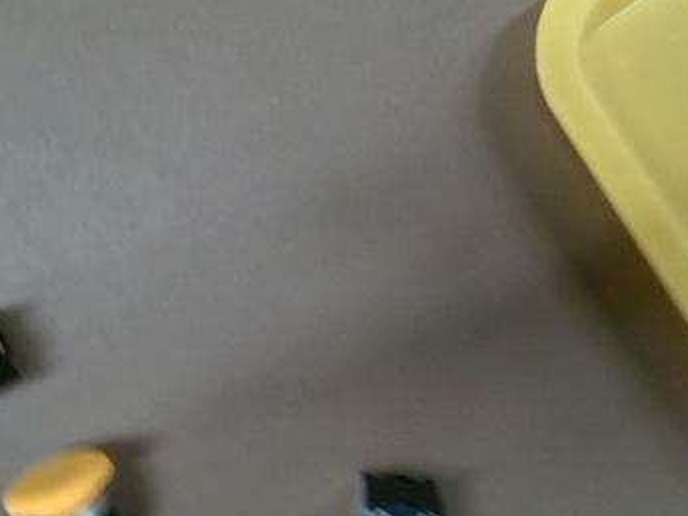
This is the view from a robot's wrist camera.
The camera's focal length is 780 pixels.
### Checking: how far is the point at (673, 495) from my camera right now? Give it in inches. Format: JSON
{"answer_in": 12.1}

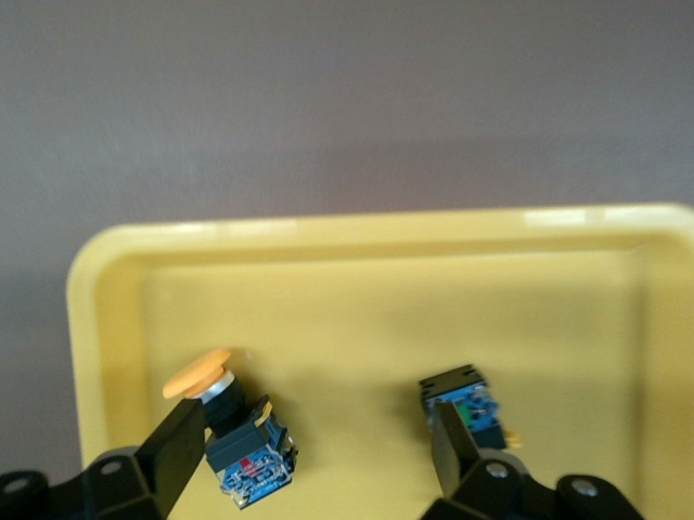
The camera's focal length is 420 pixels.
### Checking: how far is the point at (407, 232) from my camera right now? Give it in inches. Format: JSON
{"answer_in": 8.1}

